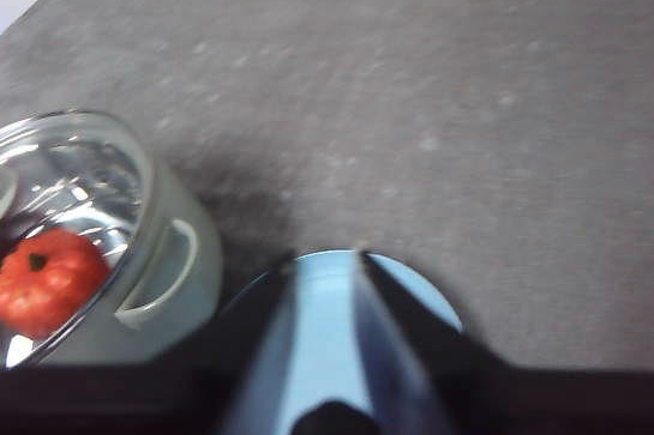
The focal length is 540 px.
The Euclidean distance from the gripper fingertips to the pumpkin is 12.6 in.
